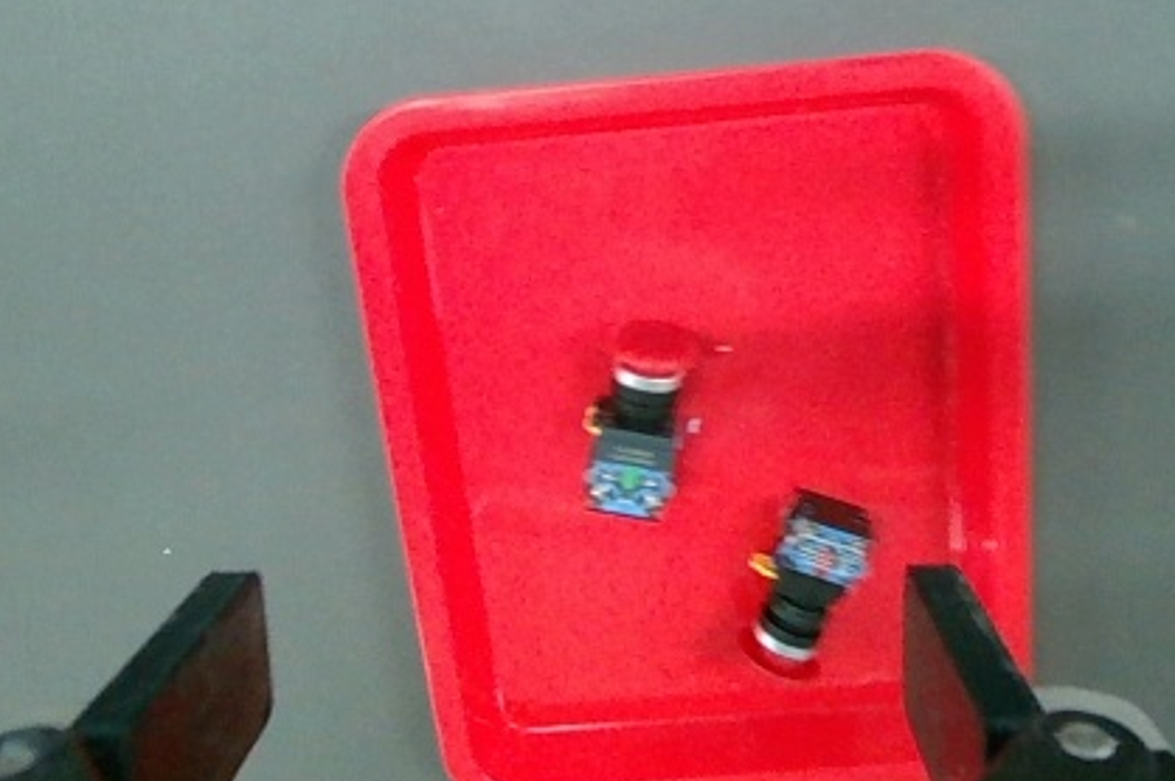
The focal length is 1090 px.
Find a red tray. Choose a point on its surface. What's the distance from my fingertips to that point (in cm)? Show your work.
Where the fingertips would meet: pixel (589, 640), depth ≈ 16.4 cm
Red tray: pixel (822, 214), depth ≈ 45.5 cm
Ahead = object depth - fingertip depth = 45.5 - 16.4 = 29.1 cm
Right of the fingertips ≈ 7.9 cm
Down from the fingertips ≈ -6.8 cm
Straight-line distance = √(ahead² + right² + down²) = √(29.1² + 7.9² + (-6.8)²) = 30.9 cm
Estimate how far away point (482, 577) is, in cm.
50.2
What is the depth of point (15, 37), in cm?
44.4
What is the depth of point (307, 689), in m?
0.52
